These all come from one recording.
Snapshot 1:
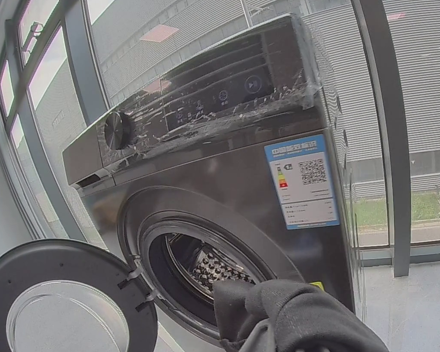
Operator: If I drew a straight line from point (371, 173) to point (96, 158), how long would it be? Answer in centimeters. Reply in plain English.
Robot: The distance is about 87.1 cm.
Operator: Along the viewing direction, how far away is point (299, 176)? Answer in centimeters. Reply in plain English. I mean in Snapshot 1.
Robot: Close to 23.6 cm.
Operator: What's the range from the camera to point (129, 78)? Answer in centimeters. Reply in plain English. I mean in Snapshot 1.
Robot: About 126.6 cm.
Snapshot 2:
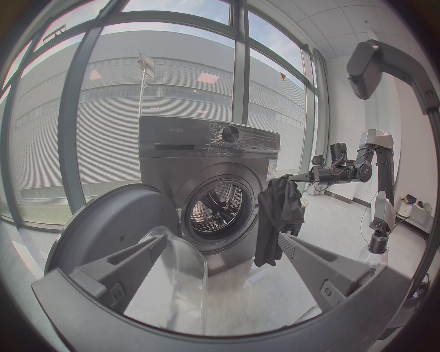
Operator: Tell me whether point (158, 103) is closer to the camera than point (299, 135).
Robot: yes
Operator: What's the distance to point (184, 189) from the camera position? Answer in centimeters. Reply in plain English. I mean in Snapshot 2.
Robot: About 39.5 cm.
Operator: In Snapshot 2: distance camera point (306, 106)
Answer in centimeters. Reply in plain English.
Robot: Point (306, 106) sits about 156.8 cm away.
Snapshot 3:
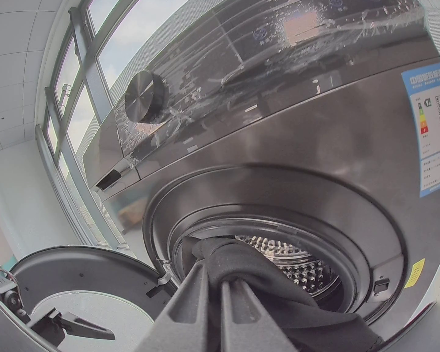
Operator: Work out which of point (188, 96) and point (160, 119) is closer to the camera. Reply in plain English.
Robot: Point (188, 96), by the look of it.
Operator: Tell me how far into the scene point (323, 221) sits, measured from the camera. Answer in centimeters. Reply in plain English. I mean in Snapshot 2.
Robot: The depth is 111.6 cm.
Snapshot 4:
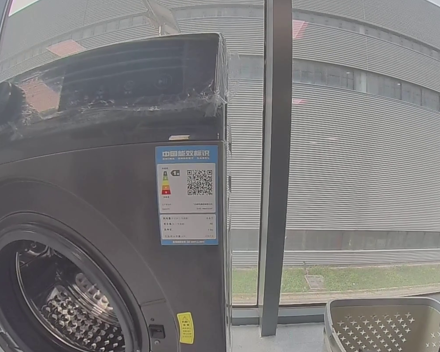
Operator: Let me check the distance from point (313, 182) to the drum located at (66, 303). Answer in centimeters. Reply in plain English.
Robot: roughly 94.6 cm
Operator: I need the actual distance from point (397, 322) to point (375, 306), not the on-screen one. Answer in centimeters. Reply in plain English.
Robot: I'd say 11.4 cm.
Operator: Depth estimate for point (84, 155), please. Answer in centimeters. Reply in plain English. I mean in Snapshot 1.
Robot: Maybe 45.2 cm.
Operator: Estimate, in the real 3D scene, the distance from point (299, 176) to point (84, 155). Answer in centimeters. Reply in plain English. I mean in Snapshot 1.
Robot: Estimated: 43.0 cm.
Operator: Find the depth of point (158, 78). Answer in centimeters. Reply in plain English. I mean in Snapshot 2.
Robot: 74.1 cm from the camera.
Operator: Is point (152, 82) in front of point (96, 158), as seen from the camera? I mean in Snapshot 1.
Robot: yes
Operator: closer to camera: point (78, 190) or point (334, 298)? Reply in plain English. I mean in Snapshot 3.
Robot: Looks like point (334, 298).
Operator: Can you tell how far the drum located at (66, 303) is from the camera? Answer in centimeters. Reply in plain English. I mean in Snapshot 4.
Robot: Around 50.2 cm.
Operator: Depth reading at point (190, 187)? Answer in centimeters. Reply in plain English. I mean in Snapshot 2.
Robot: That's 40.6 cm.
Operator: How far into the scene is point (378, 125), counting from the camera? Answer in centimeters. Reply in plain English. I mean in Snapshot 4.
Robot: Roughly 84.2 cm.
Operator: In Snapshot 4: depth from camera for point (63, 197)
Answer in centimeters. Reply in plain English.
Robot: It's roughly 26.2 cm from the lens.
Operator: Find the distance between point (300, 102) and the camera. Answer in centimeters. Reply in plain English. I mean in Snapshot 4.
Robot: I'd say 86.4 cm.
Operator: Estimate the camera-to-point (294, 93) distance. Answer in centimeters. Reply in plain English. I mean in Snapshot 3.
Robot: Approximately 10.7 cm.
